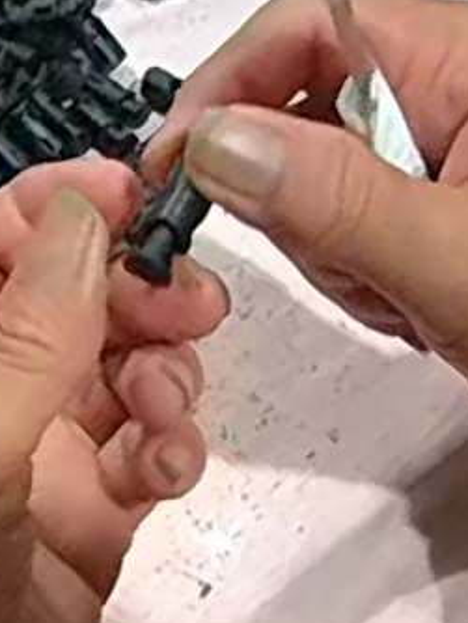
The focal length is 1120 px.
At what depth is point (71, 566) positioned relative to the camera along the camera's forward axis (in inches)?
9.23

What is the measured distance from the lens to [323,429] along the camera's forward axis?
1.122ft

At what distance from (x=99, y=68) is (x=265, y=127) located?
209 millimetres

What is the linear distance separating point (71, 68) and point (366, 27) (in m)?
0.201

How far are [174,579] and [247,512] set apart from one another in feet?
0.098

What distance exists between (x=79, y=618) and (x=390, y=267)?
95 millimetres

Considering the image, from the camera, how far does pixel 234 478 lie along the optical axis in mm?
333

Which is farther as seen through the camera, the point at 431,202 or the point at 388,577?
the point at 388,577

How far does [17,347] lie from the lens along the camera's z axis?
0.637 ft

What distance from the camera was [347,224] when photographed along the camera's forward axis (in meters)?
0.212

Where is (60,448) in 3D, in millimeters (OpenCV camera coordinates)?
(-37, 30, 239)

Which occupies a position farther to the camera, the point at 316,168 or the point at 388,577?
the point at 388,577

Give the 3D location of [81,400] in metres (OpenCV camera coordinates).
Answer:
(-0.034, 0.020, 0.245)

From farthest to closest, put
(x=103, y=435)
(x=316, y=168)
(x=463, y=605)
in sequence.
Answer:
(x=463, y=605)
(x=103, y=435)
(x=316, y=168)

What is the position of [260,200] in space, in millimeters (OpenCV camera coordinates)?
(5, -21, 213)

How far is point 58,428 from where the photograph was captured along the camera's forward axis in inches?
9.49

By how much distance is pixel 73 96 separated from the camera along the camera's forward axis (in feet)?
1.301

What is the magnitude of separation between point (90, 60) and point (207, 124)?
21.2 cm

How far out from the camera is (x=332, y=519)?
0.328m

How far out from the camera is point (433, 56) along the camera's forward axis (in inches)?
8.87

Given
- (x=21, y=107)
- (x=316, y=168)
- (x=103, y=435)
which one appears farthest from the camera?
(x=21, y=107)

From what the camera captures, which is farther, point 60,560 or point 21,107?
point 21,107
